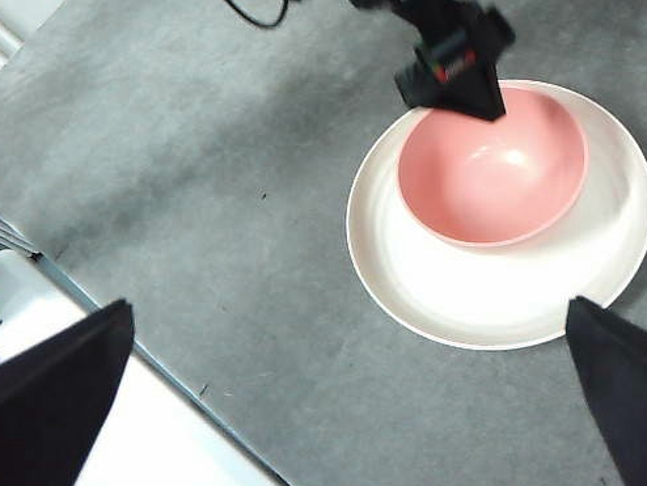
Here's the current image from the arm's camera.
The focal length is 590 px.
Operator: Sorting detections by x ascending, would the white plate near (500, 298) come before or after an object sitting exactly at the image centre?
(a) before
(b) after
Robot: (b)
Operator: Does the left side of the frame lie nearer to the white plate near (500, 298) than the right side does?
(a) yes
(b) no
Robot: (b)
